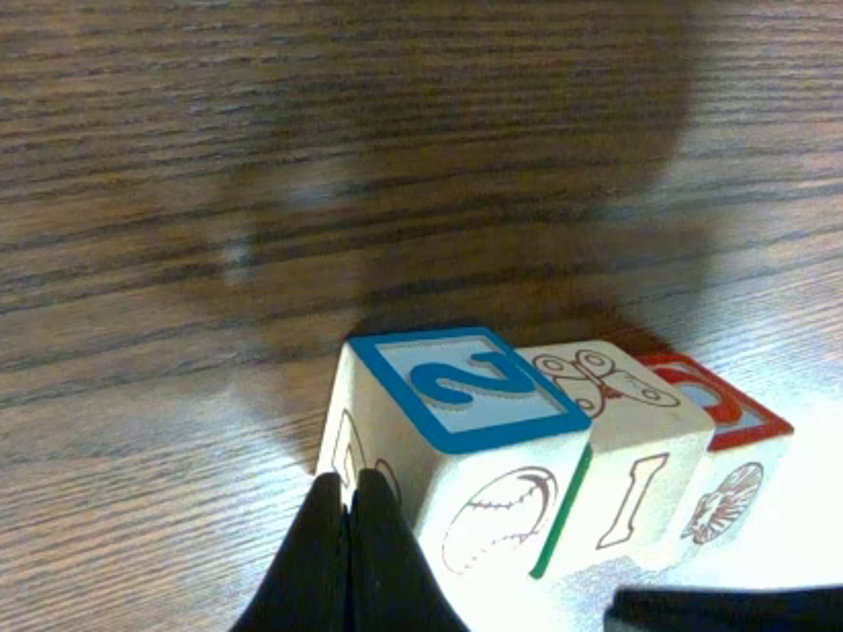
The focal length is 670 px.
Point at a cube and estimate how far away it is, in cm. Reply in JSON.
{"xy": [447, 414], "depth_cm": 9.5}
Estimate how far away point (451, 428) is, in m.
0.092
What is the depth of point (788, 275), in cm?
16.3
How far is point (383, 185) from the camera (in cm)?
10.0
